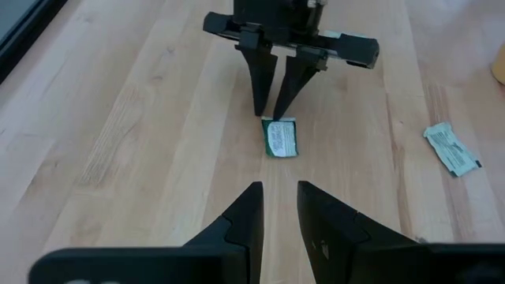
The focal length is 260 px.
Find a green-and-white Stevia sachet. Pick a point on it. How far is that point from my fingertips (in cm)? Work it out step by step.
Where the fingertips would meet: pixel (278, 189), depth ≈ 11.0 cm
Green-and-white Stevia sachet: pixel (279, 130), depth ≈ 28.1 cm
Ahead = object depth - fingertip depth = 28.1 - 11.0 = 17.1 cm
Right of the fingertips ≈ 1.7 cm
Down from the fingertips ≈ -3.5 cm
Straight-line distance = sqrt(ahead^2 + right^2 + down^2) = sqrt(17.1^2 + 1.7^2 + (-3.5)^2) = 17.5 cm
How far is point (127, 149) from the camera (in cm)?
28.0
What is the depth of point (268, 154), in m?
0.273
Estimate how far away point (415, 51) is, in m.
0.345
